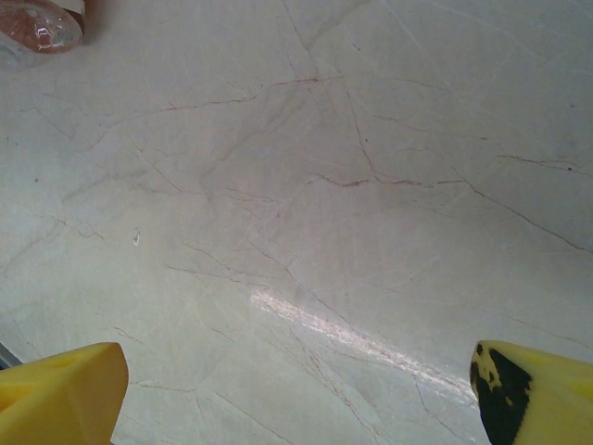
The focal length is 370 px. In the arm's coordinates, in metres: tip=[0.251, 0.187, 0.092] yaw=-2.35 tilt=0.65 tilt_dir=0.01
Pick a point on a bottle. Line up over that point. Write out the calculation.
Bottle: at (37, 23)
Going straight down, the gripper lands at: (383, 297)
Gap right in the picture ≈ -0.210 m
Gap up in the picture ≈ 0.163 m
Picture right, in the arm's axes = (cos(yaw), sin(yaw)) = (cos(-2.35), sin(-2.35)) = (-0.703, -0.711)
Picture up, in the arm's axes = (-sin(yaw), cos(yaw)) = (0.711, -0.703)
Move = gap right * picture right + gap up * picture up = -0.210 * (-0.703, -0.711) + 0.163 * (0.711, -0.703) = (0.264, 0.035) m
Target = tip + move = (0.251, 0.187) + (0.264, 0.035) = (0.515, 0.222) m
Length of the move = sqrt(0.264^2 + 0.035^2) = 0.266 m
Lined up before the move (within 0.02 m)? 0.266 >= 0.02, so no
